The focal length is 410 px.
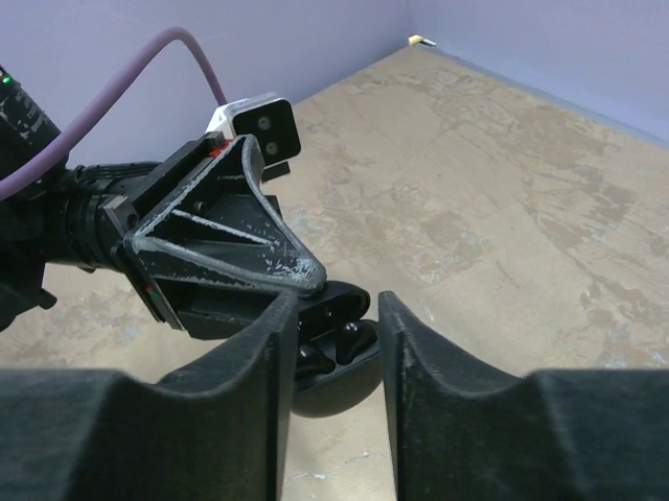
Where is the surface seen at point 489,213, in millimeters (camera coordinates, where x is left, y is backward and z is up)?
(-150, -415, 43)

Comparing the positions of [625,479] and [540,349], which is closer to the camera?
[625,479]

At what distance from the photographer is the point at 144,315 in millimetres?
424

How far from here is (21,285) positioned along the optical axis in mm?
232

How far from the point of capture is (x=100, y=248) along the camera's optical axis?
218 millimetres

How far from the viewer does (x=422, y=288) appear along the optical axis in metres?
0.375

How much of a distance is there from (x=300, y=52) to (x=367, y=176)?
11.05 inches

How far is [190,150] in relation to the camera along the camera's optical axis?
0.726 ft

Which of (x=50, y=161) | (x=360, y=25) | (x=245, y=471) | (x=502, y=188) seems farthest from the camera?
(x=360, y=25)

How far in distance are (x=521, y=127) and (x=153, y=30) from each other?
1.552ft

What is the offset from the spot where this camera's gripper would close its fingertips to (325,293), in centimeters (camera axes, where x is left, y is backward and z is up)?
(0.5, -1.4, 0.1)

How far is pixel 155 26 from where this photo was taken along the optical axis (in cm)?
51.2

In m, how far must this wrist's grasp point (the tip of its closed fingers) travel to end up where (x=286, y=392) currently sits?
0.046

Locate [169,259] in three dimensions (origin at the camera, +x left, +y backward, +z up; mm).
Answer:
(72, -171, -1)

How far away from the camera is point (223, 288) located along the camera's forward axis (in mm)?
172

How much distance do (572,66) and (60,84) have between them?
0.627 metres

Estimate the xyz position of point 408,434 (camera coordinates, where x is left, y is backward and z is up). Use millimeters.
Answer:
(-13, -79, -35)

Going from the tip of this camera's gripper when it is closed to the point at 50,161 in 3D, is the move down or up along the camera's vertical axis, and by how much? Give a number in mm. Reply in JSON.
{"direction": "up", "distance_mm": 58}

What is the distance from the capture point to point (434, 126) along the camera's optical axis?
20.62 inches

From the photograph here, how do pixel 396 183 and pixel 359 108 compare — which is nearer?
pixel 396 183

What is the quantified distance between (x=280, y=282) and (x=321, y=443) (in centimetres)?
19.5

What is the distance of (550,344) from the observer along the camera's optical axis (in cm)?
31.9

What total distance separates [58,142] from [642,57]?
531 mm

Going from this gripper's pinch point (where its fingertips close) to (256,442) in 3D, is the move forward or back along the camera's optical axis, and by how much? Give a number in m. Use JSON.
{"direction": "back", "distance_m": 0.077}

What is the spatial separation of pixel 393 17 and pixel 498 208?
44.7 centimetres

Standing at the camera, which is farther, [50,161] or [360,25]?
[360,25]

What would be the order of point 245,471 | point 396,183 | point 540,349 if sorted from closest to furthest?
1. point 245,471
2. point 540,349
3. point 396,183
